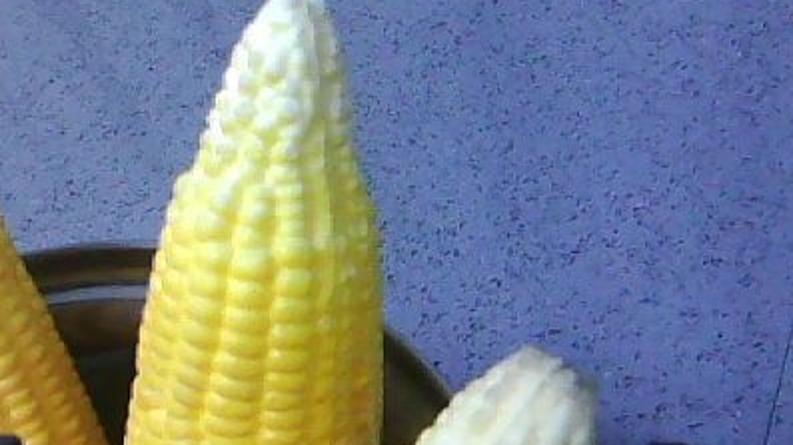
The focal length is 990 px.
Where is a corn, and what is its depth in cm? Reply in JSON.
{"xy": [252, 426], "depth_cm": 15.7}
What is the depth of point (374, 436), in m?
0.174
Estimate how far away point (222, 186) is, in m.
0.152
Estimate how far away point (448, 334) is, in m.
0.360
